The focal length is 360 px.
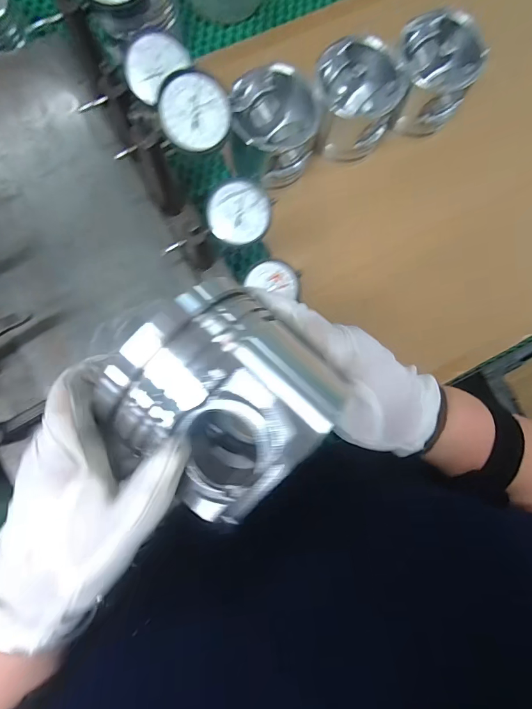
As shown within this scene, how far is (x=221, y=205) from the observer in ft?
0.993

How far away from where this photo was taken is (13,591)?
0.164 m

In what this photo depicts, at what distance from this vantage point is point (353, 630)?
0.276m

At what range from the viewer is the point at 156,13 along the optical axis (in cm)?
49.1

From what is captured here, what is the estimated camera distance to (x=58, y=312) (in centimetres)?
35.7

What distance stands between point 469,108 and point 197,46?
45.0cm

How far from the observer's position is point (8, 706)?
0.178 metres

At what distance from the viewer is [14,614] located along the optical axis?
0.165 meters

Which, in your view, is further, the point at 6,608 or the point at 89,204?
the point at 89,204

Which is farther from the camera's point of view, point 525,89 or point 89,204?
point 525,89

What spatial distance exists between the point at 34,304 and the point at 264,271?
224 mm

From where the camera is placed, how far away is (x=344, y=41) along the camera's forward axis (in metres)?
0.451

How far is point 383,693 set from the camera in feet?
0.840

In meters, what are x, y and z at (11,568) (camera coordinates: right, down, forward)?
(-0.116, 0.098, 0.166)

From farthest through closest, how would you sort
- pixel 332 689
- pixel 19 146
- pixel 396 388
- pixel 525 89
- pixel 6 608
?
pixel 525 89 > pixel 19 146 > pixel 332 689 > pixel 396 388 > pixel 6 608

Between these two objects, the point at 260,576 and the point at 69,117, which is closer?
the point at 260,576

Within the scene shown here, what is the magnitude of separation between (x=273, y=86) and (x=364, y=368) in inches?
16.92

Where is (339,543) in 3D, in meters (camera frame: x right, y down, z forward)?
(0.060, 0.156, 0.301)

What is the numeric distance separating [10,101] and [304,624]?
1.783 ft

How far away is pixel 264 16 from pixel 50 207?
494 mm

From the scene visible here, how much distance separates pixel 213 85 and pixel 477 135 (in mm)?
537

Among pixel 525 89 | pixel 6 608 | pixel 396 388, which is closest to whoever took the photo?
pixel 6 608

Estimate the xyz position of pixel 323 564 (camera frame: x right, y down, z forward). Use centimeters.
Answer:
(4.7, 17.1, 29.7)
